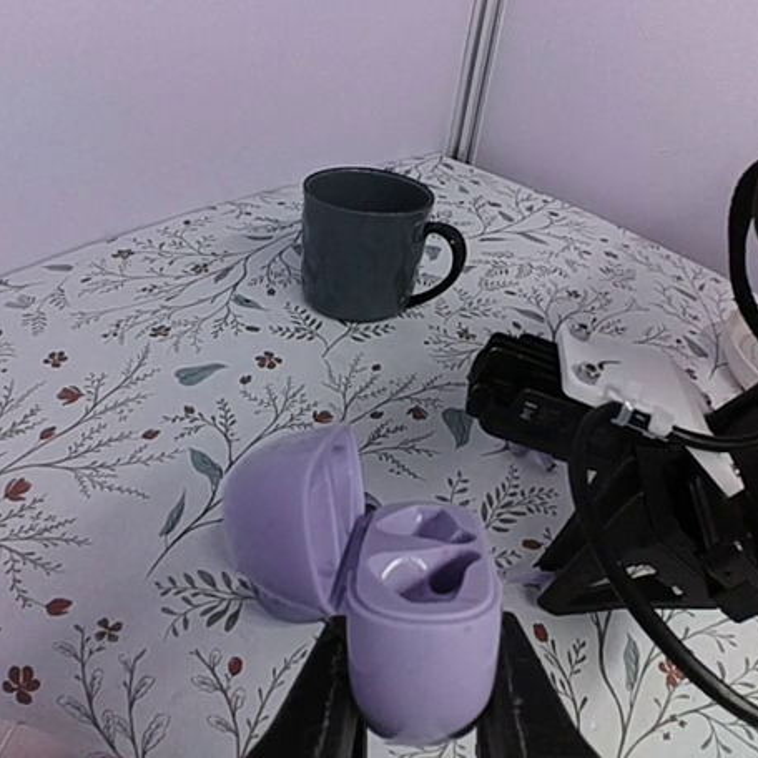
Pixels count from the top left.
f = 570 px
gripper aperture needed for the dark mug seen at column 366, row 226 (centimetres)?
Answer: about 10.8 centimetres
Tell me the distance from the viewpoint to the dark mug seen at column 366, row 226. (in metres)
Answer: about 0.345 metres
